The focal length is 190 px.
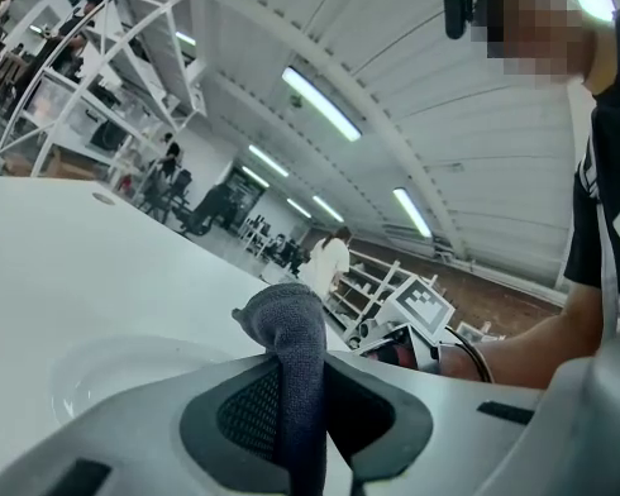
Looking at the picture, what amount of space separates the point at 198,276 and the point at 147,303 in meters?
0.16

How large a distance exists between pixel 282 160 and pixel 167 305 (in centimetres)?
533.3

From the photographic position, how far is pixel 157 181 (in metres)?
2.36

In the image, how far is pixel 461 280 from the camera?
3559mm

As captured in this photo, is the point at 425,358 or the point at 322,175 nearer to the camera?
the point at 425,358

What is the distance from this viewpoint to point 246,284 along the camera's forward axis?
47.9cm

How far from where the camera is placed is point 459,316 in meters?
3.18

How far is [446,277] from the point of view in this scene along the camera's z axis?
3.85 m

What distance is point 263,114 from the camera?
11.053 ft

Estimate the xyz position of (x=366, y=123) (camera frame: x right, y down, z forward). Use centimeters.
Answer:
(82.7, -179.7, 247.9)

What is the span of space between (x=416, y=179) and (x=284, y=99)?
2561 mm

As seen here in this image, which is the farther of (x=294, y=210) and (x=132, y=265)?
(x=294, y=210)

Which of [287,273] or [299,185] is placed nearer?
[287,273]

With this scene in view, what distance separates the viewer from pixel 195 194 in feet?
16.60

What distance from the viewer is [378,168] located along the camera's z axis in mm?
3315

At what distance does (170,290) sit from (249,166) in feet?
18.36

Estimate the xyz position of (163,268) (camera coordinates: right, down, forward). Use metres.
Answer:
(-0.242, 0.033, 0.267)
